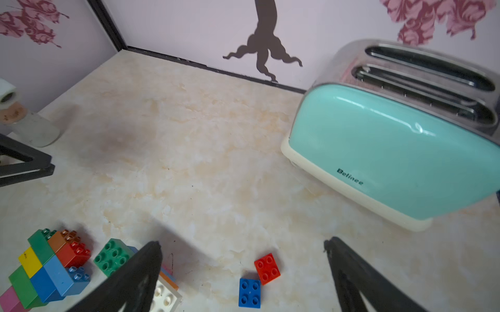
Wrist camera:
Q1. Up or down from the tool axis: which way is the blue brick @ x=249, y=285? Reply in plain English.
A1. For pointing at the blue brick @ x=249, y=285, the required vertical shift in gripper coordinates is down.

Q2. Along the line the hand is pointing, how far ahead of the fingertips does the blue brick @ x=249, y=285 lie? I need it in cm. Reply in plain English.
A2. The remaining forward travel before the fingers are even with the blue brick @ x=249, y=285 is 9.4cm.

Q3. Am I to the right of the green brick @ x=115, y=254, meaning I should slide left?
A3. Yes

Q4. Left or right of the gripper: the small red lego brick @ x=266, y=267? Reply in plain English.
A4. To center on the small red lego brick @ x=266, y=267, the arm must translate right.

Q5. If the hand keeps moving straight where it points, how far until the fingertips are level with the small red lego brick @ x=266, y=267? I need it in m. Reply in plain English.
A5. Ignoring sideways offset, the small red lego brick @ x=266, y=267 is ahead of the fingertips along the gripper's axis by 0.115m.

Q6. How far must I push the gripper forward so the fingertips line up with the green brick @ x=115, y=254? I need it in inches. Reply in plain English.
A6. The along-axis distance from the fingertips to the green brick @ x=115, y=254 works out to 3.9in.

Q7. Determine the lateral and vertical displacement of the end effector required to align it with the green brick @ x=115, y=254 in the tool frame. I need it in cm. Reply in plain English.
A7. The in-plane displacement from the gripper axis to the green brick @ x=115, y=254 amounts to 18.5cm left and 14.7cm down.

